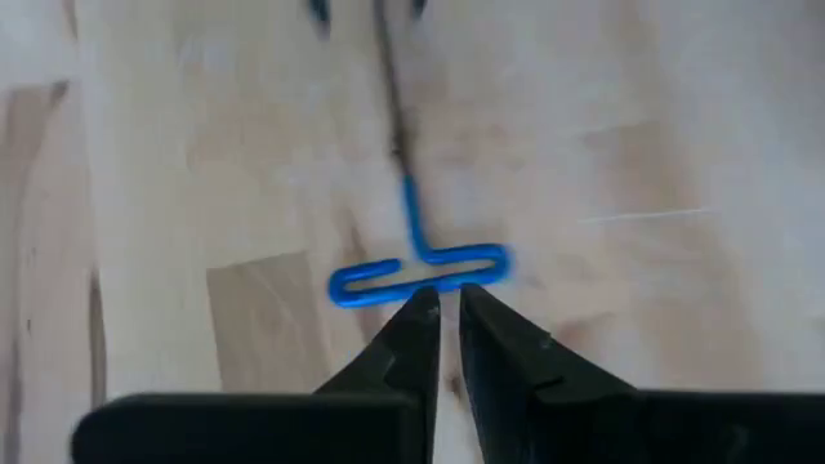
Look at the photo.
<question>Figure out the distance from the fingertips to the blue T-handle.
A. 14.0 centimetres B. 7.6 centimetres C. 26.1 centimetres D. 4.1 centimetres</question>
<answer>B.</answer>
